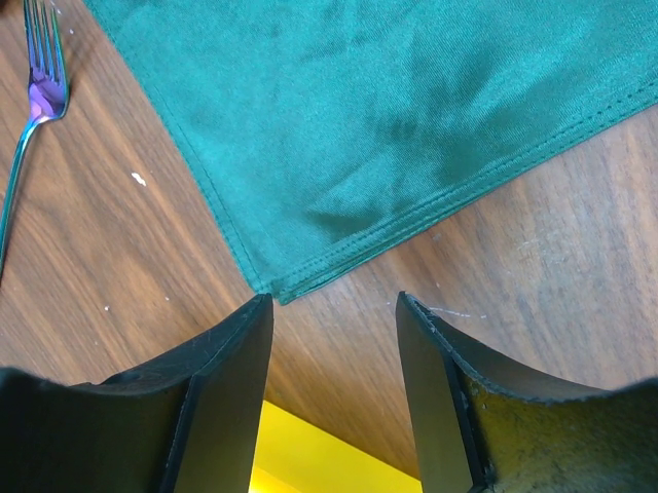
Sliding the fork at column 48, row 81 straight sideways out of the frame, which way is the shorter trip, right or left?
Left.
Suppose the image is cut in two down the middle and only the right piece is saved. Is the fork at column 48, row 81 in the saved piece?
No.
